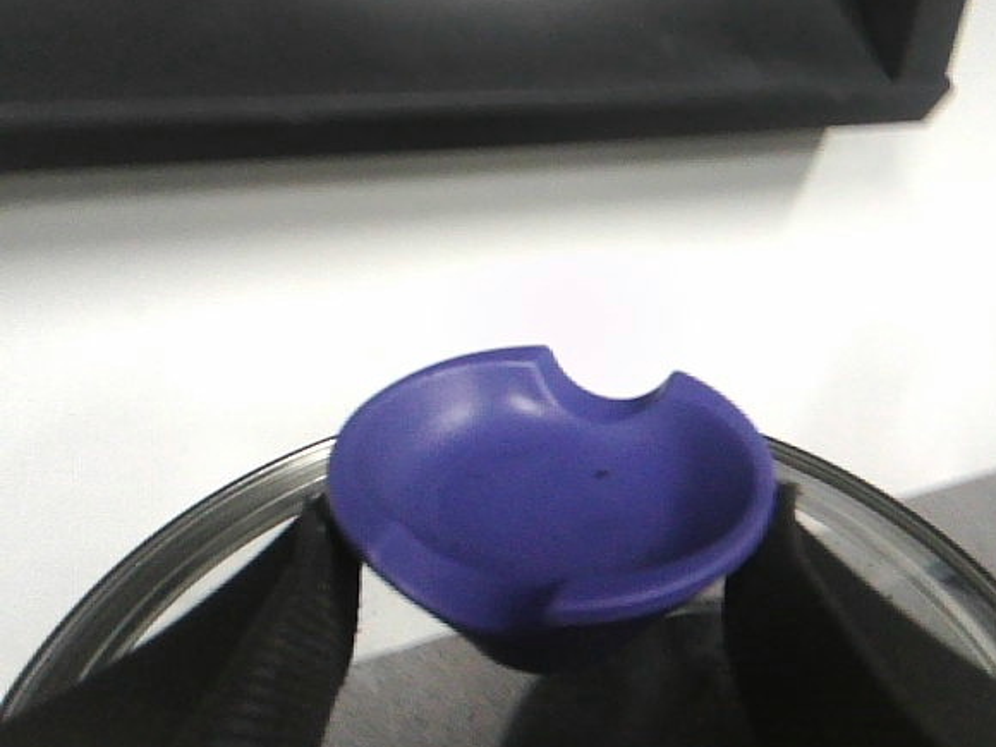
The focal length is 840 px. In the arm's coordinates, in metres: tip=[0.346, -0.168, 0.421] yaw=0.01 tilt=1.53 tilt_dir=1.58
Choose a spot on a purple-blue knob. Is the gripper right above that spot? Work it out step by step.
Purple-blue knob: pixel (553, 510)
Where the gripper would land: (547, 553)
Gap right in the picture ≈ 0.000 m
Gap up in the picture ≈ 0.002 m
Picture right, in the arm's axes = (cos(yaw), sin(yaw)) = (cos(0.01), sin(0.01)) = (1.000, 0.010)
Picture up, in the arm's axes = (-sin(yaw), cos(yaw)) = (-0.010, 1.000)
Move = gap right * picture right + gap up * picture up = 0.000 * (1.000, 0.010) + 0.002 * (-0.010, 1.000) = (0.000, 0.002) m
New position = tip + move = (0.346, -0.168) + (0.000, 0.002) = (0.346, -0.166) m
Distance to move = sqrt(0.000^2 + 0.002^2) = 0.002 m
Lined up (within 0.02 m)? 0.002 < 0.02, so yes
